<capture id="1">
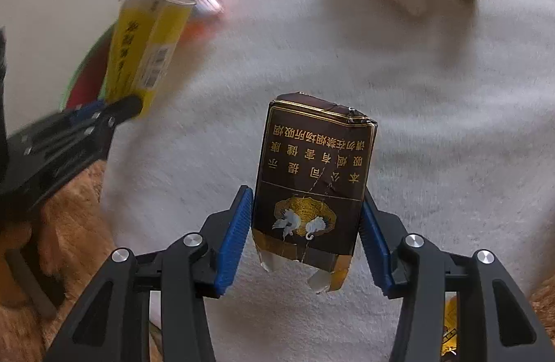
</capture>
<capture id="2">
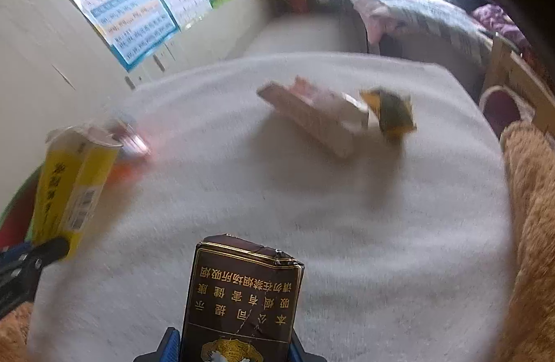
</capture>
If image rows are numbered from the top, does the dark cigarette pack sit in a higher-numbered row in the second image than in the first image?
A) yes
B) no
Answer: A
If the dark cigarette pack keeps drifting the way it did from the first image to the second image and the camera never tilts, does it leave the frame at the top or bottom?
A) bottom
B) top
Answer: A
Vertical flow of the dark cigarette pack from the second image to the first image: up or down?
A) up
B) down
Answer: A
